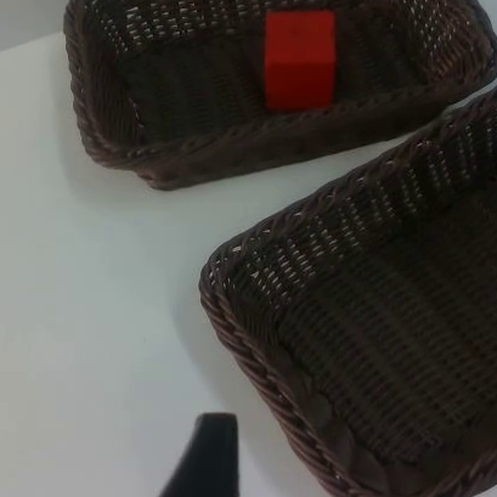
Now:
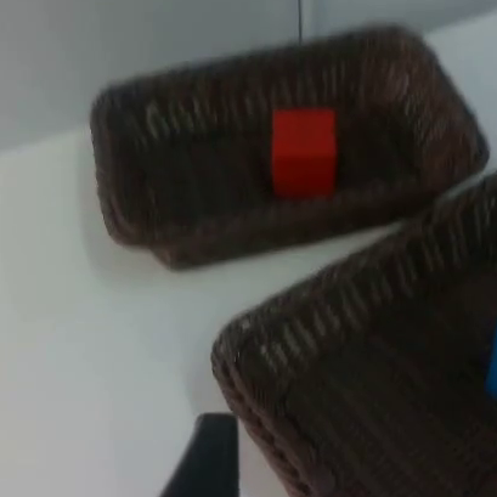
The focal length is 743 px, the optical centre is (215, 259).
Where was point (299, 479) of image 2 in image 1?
[293, 413]
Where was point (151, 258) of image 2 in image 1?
[134, 178]
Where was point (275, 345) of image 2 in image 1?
[268, 270]
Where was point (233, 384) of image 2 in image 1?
[223, 313]
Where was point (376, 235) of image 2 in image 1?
[378, 150]
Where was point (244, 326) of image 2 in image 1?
[235, 251]
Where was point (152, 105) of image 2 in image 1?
[133, 6]
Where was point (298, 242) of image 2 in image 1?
[293, 158]
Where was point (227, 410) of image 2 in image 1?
[218, 338]
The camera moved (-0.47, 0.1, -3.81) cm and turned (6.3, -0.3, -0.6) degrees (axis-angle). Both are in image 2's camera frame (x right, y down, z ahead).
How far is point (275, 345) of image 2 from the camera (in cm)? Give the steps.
Match in image 1: (268, 270)
Lens distortion: small
Without the rotation = (268, 270) rotated by (-6.3, 0.3, 0.6) degrees = (272, 353)
Shift in y = 353 − 345 = 8 px, too small to triangulate
Estimated depth ≈ 50.6 cm
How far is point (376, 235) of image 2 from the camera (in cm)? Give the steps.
Match in image 1: (378, 150)
Lens distortion: small
Without the rotation = (378, 150) rotated by (-6.3, 0.3, 0.6) degrees = (381, 234)
Shift in x = 381 − 376 = 5 px, too small to triangulate
Estimated depth ≈ 59.8 cm
